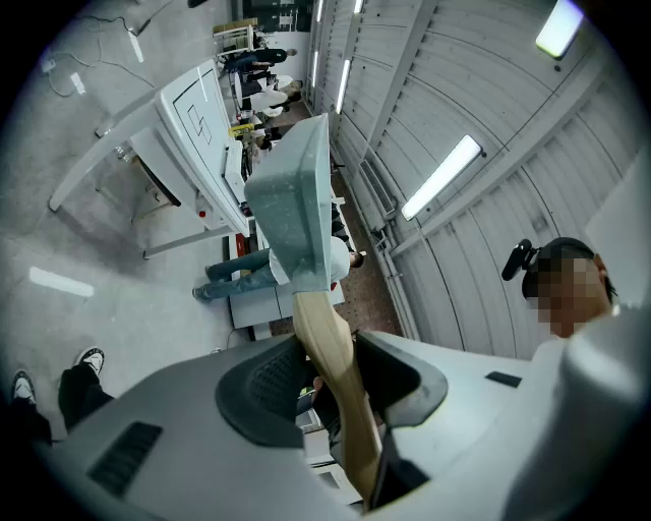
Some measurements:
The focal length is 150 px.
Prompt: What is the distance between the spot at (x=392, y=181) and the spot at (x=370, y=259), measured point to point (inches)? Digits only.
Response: 57.7

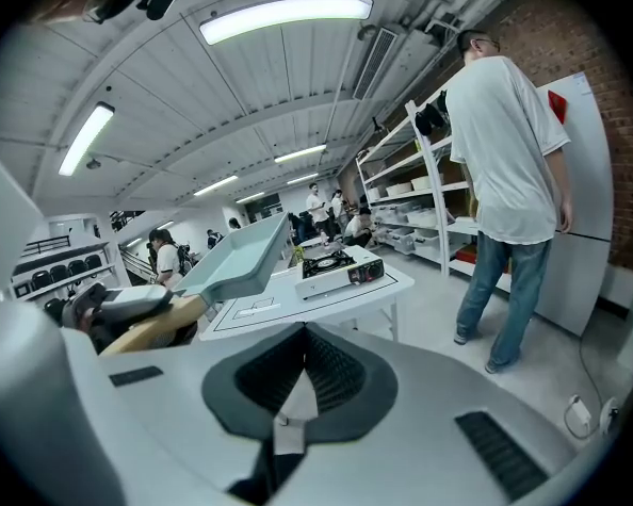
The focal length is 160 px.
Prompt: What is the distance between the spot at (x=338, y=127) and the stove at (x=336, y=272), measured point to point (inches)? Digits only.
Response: 156.3

